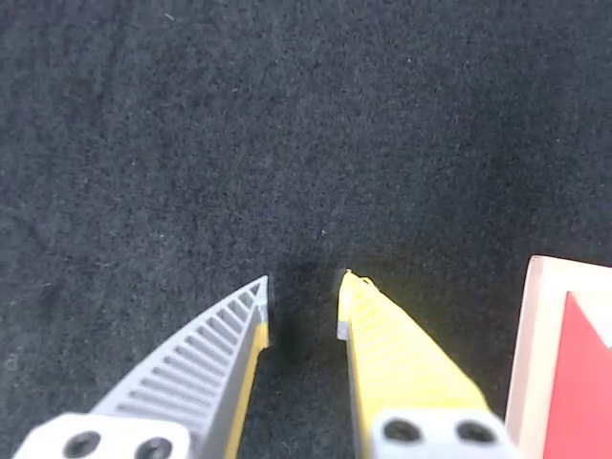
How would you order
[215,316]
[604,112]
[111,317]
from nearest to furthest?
[215,316], [111,317], [604,112]

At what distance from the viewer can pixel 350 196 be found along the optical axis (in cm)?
14.6

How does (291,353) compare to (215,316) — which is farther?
(291,353)

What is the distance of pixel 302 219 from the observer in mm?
144

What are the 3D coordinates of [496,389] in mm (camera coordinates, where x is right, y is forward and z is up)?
(69, 151, -57)

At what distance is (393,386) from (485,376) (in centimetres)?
7.8

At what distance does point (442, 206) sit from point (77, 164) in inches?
4.70

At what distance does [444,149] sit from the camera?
0.150m

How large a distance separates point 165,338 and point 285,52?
101mm

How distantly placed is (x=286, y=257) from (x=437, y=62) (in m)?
0.085

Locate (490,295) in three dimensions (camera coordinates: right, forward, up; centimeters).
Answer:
(6.7, 15.1, -2.5)

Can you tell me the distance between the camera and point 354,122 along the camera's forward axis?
5.77 inches

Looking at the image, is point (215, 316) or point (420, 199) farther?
point (420, 199)

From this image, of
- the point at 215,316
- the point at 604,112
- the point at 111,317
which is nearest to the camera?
the point at 215,316

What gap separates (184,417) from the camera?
0.078 metres

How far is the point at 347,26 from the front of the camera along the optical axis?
0.482 ft

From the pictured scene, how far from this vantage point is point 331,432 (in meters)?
0.144

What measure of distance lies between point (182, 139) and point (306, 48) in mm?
51

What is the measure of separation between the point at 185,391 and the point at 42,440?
0.080 ft

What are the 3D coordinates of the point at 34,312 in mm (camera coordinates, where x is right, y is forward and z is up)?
(-80, 133, -27)

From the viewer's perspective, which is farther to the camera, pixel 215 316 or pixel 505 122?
pixel 505 122

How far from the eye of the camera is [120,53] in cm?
13.7

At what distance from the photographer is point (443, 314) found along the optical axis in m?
0.149
